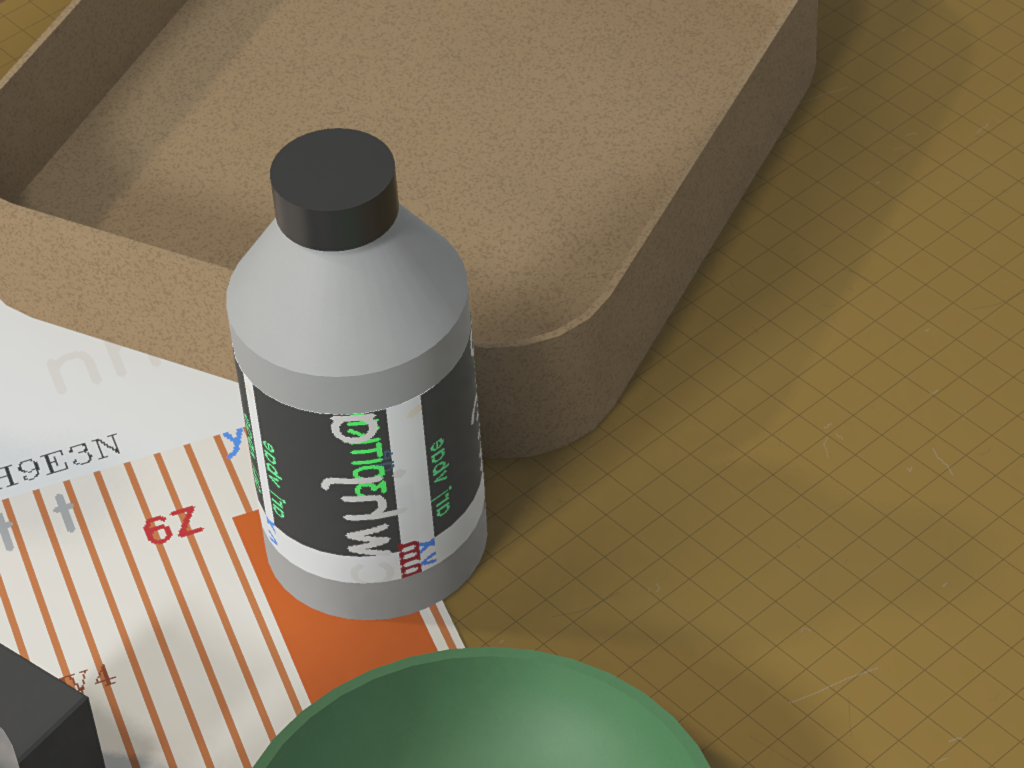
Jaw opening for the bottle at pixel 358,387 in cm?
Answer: Approximately 5.9 centimeters.
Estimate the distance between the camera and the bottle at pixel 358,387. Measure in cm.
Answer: Roughly 69.8 centimeters.
